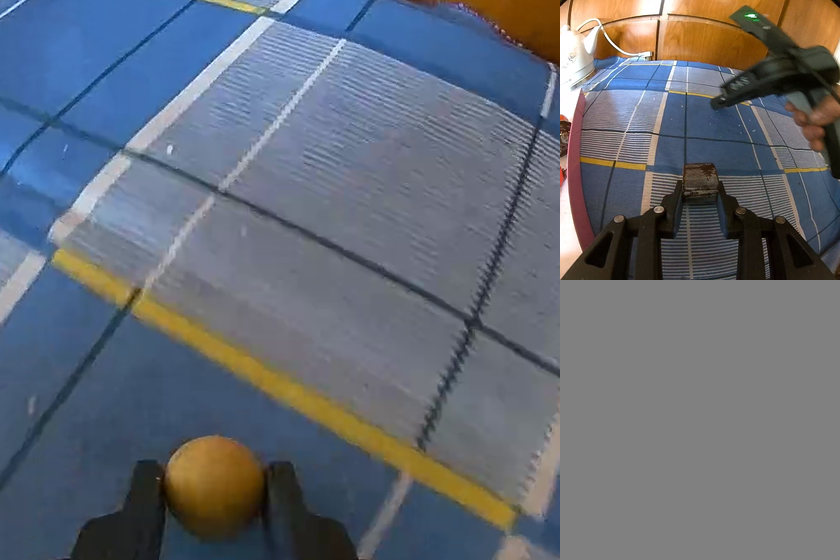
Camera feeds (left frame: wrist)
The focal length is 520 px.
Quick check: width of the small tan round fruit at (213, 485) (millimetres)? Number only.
23
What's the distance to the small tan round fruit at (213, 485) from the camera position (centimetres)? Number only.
10.8
